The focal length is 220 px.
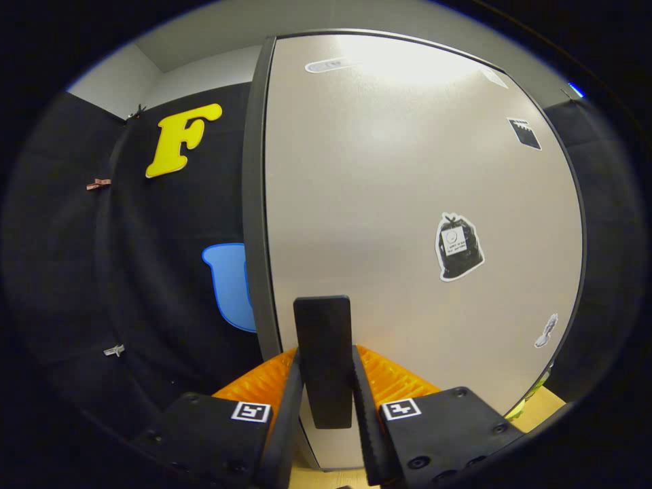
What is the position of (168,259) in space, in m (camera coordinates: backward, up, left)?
(-0.583, -0.050, 0.505)

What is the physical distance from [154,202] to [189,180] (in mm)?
157

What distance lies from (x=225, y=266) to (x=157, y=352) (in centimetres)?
46.2

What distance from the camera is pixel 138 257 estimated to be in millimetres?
531

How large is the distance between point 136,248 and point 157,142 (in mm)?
456

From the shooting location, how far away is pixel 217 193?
0.606 meters

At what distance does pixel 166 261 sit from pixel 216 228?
0.221 m

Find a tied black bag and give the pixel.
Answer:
(459, 246)

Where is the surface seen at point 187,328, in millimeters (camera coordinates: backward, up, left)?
(-570, -306, 450)

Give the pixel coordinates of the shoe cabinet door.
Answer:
(401, 190)

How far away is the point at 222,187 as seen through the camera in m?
0.608

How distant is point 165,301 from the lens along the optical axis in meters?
0.556

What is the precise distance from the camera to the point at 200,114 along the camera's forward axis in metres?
0.579

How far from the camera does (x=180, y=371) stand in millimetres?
536

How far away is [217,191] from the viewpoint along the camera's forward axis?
60.6 cm

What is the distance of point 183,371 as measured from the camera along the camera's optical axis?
21.23 inches
